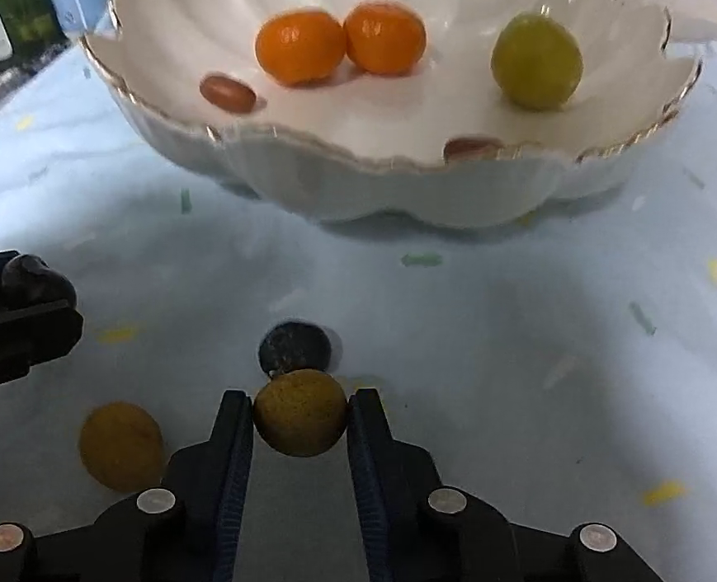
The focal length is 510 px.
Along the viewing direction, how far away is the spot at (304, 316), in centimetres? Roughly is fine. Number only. 18
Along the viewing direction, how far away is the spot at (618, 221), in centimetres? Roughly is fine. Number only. 20
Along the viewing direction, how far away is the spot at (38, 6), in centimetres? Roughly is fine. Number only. 30
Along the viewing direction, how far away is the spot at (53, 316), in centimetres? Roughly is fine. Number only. 13
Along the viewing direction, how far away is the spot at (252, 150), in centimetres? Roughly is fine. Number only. 13
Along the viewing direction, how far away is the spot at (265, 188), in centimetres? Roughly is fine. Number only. 16
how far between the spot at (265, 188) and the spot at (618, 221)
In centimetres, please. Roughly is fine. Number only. 15
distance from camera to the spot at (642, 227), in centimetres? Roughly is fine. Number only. 20
